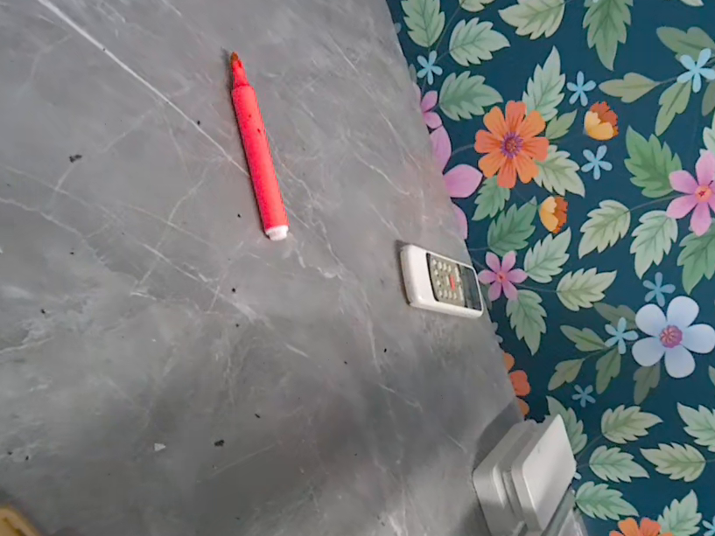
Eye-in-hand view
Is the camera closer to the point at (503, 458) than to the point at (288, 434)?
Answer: No.
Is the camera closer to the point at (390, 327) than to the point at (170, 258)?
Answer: No.
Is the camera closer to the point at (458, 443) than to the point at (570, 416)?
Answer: Yes.
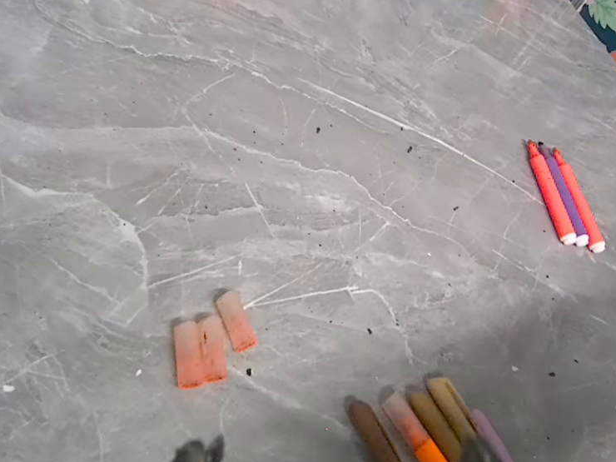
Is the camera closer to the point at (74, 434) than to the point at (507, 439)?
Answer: Yes.
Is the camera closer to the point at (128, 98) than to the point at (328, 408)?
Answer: No.
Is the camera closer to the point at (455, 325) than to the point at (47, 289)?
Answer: No.
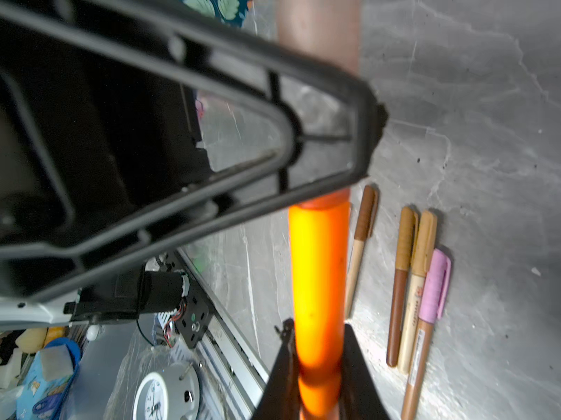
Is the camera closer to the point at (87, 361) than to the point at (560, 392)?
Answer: No.
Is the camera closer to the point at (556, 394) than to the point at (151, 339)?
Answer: Yes.
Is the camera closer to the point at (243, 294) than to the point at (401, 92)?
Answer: No.
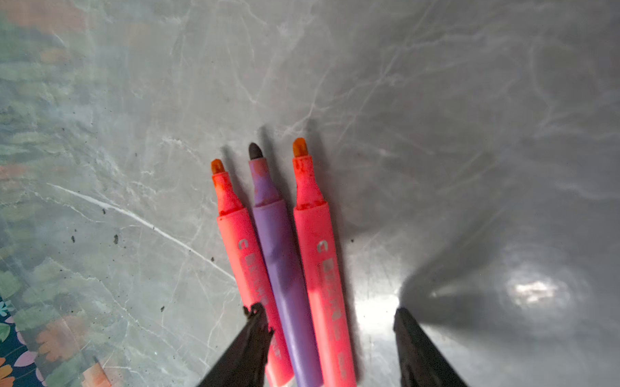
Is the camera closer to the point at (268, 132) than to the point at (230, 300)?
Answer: Yes.
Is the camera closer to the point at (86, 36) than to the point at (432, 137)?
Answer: No.
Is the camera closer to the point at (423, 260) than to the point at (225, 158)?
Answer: Yes.
